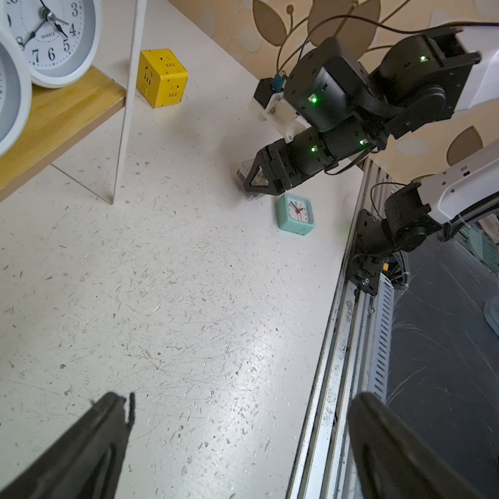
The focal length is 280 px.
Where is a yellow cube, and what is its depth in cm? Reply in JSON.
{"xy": [162, 78], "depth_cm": 43.9}
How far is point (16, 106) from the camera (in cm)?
16.7
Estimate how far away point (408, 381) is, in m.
0.47
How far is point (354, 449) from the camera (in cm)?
9.2
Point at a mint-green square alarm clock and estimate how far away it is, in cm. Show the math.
Position in the image: (295, 210)
Endpoints: (276, 209), (314, 219)
Apparent size = √((314 − 276)² + (219 − 209)²) = 39 px
Actual size ≈ 7.1 cm
Depth = focal length × actual size / apparent size = 280 × 7.1 / 39 = 51.0 cm
